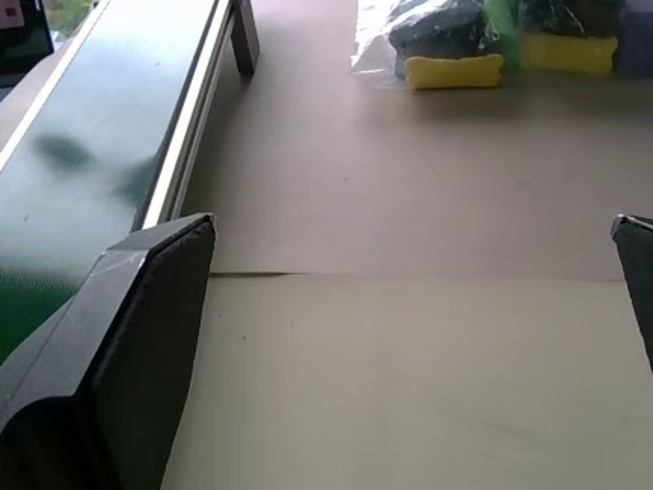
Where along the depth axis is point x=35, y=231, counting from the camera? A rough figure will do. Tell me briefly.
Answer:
The depth is 11 inches.
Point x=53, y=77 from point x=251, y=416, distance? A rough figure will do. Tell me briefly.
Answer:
10 inches or so.
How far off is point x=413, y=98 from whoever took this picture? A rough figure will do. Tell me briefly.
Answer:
The depth is 17 inches.
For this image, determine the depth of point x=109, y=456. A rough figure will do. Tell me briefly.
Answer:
3 inches, roughly.
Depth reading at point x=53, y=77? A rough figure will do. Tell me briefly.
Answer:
It's about 14 inches away.
